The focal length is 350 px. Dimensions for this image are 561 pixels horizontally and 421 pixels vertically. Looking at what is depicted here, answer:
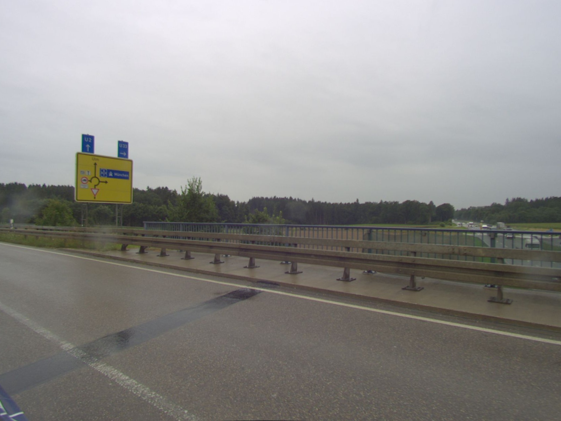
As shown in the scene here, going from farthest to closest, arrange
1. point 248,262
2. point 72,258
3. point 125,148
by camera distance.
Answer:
point 125,148
point 72,258
point 248,262

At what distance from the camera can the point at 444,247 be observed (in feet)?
20.0

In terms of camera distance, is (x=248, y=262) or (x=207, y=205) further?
(x=207, y=205)

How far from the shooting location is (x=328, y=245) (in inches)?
291

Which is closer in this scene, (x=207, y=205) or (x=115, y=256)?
(x=115, y=256)

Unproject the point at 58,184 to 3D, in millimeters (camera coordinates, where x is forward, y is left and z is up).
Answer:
(16709, 10939, 1256)

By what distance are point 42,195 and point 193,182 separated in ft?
31.8

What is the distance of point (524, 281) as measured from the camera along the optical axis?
5.11m

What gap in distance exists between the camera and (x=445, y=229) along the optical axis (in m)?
6.89

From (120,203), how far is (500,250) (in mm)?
17868

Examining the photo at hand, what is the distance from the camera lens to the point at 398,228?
294 inches

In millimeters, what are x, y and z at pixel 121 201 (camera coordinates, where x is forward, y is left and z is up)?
(18716, 8690, 445)

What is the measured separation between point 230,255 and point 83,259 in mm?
6976

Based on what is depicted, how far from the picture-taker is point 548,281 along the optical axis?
5.03 meters

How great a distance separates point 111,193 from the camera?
18.3 metres

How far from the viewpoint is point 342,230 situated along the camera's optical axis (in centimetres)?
834

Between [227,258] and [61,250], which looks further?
[61,250]

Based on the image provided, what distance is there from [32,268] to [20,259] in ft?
11.2

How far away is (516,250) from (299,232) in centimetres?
465

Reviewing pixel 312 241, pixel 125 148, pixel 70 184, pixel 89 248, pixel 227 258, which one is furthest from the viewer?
pixel 125 148

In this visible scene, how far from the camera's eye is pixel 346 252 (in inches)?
322

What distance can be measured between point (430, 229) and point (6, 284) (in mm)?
9279

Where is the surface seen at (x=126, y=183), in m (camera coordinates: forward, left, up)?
(18.93, 8.53, 1.45)
